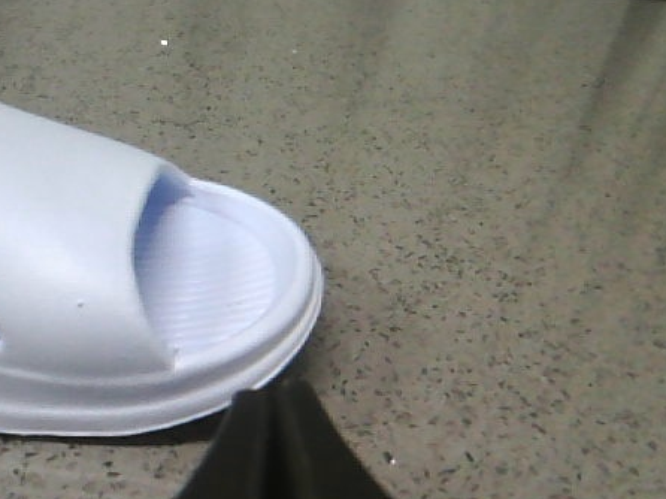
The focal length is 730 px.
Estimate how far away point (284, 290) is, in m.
0.185
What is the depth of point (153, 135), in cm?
31.2
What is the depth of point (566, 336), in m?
0.225
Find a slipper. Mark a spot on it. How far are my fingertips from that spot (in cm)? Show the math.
Where the fingertips would meet: at (279, 440), depth ≈ 11.7 cm
Slipper: at (8, 271), depth ≈ 16.0 cm
Forward = object depth − fingertip depth = 16.0 − 11.7 = 4.3 cm
Right of the fingertips ≈ -5.9 cm
Down from the fingertips ≈ -2.5 cm
Distance = √(forward² + right² + down²) = √(4.3² + (-5.9)² + (-2.5)²) = 7.7 cm
